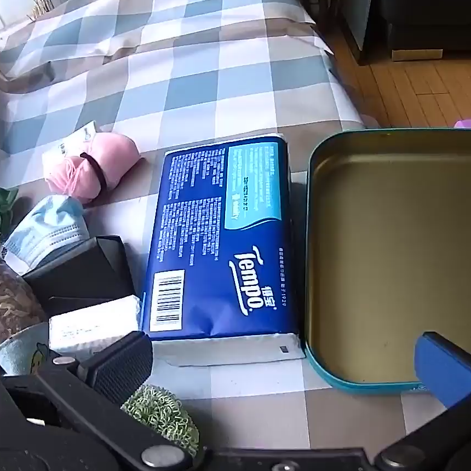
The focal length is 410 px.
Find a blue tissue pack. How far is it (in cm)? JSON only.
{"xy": [221, 245], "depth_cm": 24.5}
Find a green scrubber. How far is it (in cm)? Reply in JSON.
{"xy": [164, 417], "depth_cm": 21.1}
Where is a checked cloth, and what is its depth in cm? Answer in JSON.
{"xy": [183, 47], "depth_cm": 47.0}
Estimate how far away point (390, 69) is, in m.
1.00
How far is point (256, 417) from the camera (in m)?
0.24
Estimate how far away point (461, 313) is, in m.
0.26
